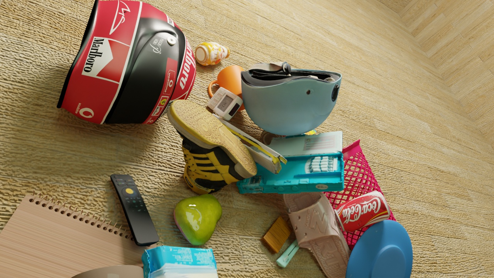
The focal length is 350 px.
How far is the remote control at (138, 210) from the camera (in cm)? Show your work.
Opposite edges: (119, 174), (149, 246)
True size across the line of sight ≈ 13.1 cm
Size in pixels = √((149 − 119)² + (246 − 174)²) = 78 px
Distance from the camera = focal length × true size ÷ size in pixels = 350 × 13.1 ÷ 78 = 58.8 cm
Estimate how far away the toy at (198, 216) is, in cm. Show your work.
Opposite edges: (198, 195), (198, 245)
True size across the line of sight ≈ 9.4 cm
Size in pixels = 245 − 195 = 50 px
Distance from the camera = focal length × true size ÷ size in pixels = 350 × 9.4 ÷ 50 = 65.8 cm
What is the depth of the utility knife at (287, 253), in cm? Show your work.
Opposite edges: (297, 242), (277, 265)
True size across the line of sight ≈ 6.4 cm
Size in pixels = √((297 − 277)² + (265 − 242)²) = 30 px
Distance from the camera = focal length × true size ÷ size in pixels = 350 × 6.4 ÷ 30 = 74.7 cm
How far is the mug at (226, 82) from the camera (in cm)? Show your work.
Opposite edges: (208, 85), (241, 84)
True size across the line of sight ≈ 8.7 cm
Size in pixels = √((241 − 208)² + (85 − 84)²) = 33 px
Distance from the camera = focal length × true size ÷ size in pixels = 350 × 8.7 ÷ 33 = 92.3 cm
